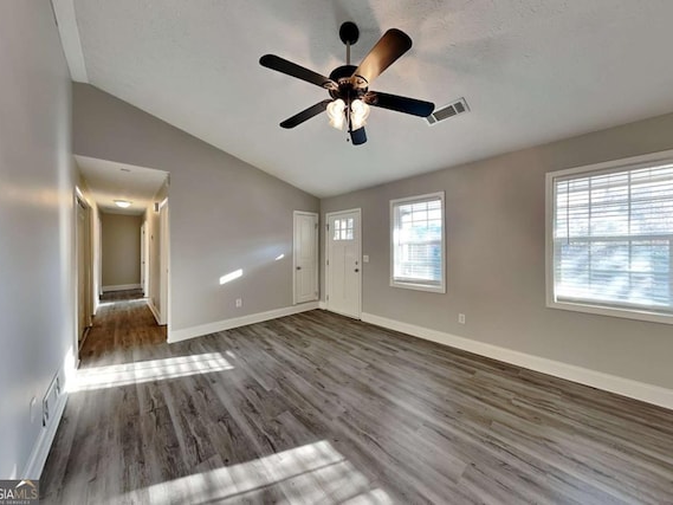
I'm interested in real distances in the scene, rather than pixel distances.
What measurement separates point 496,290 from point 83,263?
5.69 metres

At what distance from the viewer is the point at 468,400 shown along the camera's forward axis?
7.43 ft

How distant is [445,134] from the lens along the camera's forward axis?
284cm

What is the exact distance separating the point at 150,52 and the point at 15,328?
8.10 feet

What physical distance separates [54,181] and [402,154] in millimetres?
3405

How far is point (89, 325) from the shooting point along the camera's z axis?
175 inches

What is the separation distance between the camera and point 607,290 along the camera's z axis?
243 centimetres

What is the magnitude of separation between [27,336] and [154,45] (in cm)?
246

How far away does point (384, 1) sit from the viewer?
1.67m

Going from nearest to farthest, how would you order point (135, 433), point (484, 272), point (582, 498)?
point (582, 498) < point (135, 433) < point (484, 272)

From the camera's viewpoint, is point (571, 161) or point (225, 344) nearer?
point (571, 161)

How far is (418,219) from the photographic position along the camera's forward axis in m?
3.92

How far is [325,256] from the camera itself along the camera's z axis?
5467 mm

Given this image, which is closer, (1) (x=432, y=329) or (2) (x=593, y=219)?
(2) (x=593, y=219)

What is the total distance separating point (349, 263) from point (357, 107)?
3419 millimetres

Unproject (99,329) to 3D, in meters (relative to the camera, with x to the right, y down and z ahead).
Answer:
(-3.83, 1.25, 4.37)

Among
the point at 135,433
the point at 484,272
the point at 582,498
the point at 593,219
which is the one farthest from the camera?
the point at 484,272

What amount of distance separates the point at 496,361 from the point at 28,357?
13.0 ft

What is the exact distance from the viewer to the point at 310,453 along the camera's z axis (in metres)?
1.72

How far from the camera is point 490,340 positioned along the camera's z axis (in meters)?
3.12

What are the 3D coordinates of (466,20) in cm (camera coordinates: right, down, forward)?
(85, -151, 169)

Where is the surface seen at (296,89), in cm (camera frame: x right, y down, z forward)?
(-38, -158, 256)

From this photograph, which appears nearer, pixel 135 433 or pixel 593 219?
pixel 135 433
